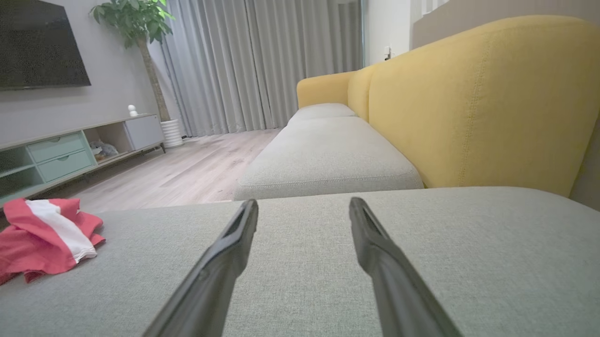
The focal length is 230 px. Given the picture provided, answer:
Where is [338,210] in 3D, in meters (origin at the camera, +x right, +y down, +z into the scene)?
(0.064, 0.040, 0.395)

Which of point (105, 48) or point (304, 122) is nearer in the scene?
point (304, 122)

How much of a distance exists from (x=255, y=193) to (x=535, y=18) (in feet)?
2.478

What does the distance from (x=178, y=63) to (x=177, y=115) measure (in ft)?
2.506

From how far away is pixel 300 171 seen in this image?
681 millimetres

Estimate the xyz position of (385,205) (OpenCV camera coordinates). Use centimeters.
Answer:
(14.7, 3.2, 40.2)

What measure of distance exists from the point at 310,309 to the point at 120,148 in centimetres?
294.6

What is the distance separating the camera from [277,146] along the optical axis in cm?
98.4

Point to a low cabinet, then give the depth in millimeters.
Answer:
[71, 150], 1788 millimeters

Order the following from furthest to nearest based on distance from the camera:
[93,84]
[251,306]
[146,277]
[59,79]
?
[93,84] > [59,79] > [146,277] > [251,306]

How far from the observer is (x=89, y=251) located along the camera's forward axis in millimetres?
344

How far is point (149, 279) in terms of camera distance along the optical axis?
287mm

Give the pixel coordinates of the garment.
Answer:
(42,238)

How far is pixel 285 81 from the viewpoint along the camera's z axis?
11.224 ft

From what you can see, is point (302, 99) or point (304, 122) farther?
point (302, 99)

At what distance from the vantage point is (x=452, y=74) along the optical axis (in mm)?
533

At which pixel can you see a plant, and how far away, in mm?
(136, 19), 2505 mm

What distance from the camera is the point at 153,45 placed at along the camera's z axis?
318.7 cm

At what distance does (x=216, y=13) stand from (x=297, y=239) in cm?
394.1

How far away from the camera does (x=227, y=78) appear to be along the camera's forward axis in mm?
3463
